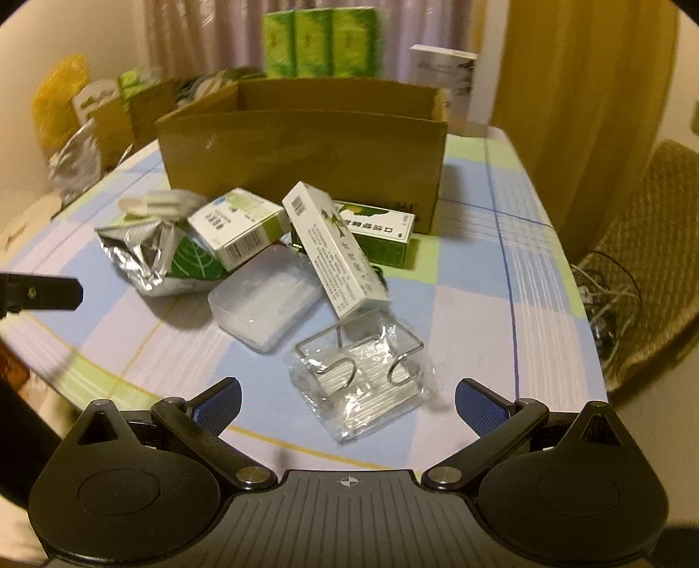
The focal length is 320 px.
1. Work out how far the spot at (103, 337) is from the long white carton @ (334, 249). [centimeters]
22.4 cm
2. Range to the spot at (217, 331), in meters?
0.249 m
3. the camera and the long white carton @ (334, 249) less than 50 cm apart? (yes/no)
Yes
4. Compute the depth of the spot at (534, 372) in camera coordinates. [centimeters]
22.6 cm
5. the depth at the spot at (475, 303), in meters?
0.279 m
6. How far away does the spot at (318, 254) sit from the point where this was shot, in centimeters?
24.8 cm
